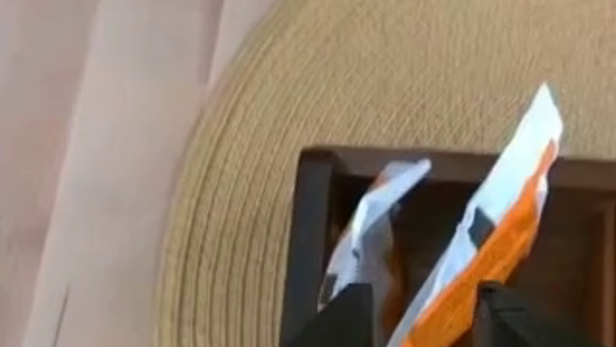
Depth to the surface at (426, 120), please. (Unit: inches) Digits only. 8.3
Depth of the surface at (326, 251) from the viewer in inches? Digits only. 5.6
What's the depth of the surface at (285, 130) in this frame in inches? Digits only. 8.6
Looking at this photo, what's the depth of the surface at (397, 16) in inches? Digits only. 8.7
the depth at the surface at (54, 176) in inches? Digits only. 9.0
the depth at the surface at (64, 238) in inches? Digits only. 8.7
